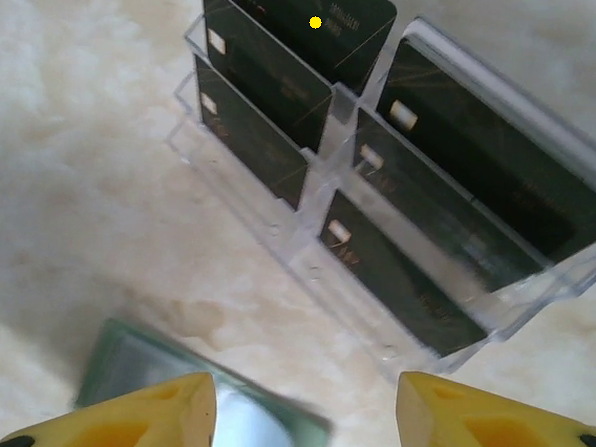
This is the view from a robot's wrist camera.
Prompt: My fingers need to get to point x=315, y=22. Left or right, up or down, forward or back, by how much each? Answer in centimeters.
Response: 0.5 to the right; 7.8 up; 11.8 forward

